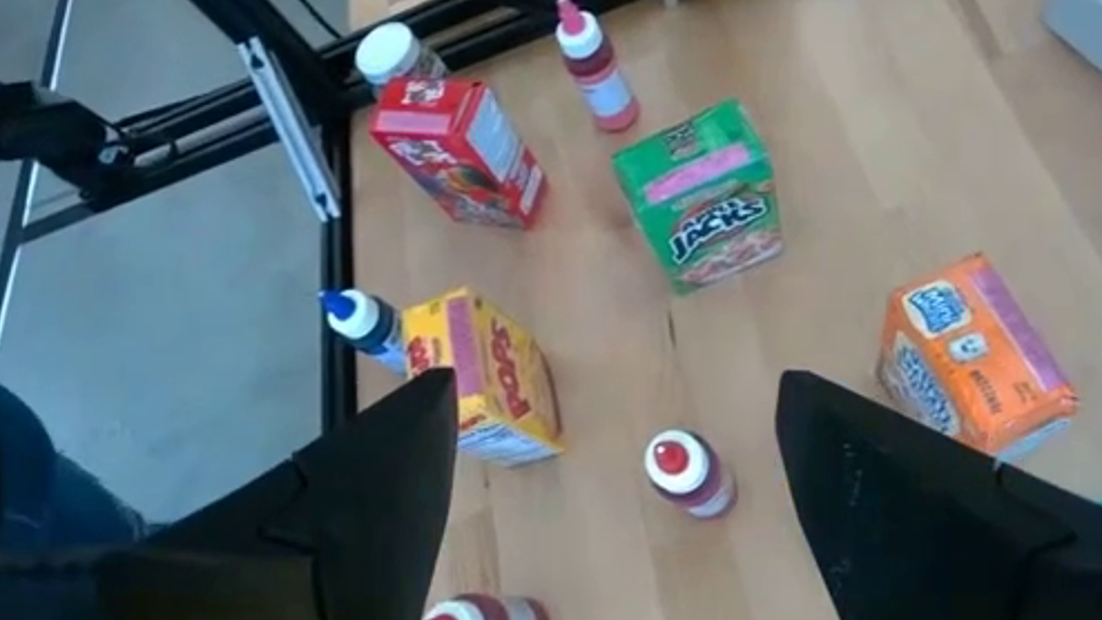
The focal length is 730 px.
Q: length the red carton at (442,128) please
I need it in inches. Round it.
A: close to 5 inches
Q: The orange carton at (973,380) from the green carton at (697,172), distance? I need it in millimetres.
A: Straight line: 154 millimetres.
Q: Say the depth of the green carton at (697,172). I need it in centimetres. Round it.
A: I'd say 36 centimetres.
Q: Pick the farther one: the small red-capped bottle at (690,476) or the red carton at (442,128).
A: the red carton
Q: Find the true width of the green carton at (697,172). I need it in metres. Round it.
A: I'd put it at 0.07 metres.
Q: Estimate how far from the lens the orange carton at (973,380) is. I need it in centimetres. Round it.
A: Maybe 28 centimetres.
